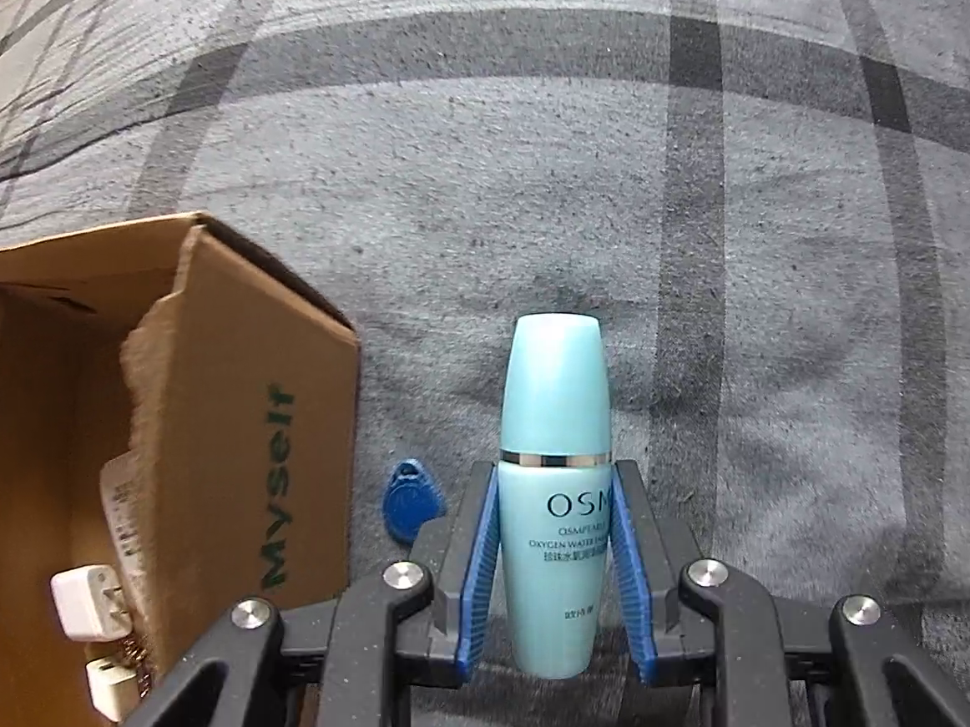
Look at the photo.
A person stands in front of the camera, facing it. Which of their hands, right or left, is farther from the cardboard box located at x=163, y=340? Answer: Left.
Want the cardboard box located at x=163, y=340 closer to the image centre? Push it from which side, left or right? Answer: Left.
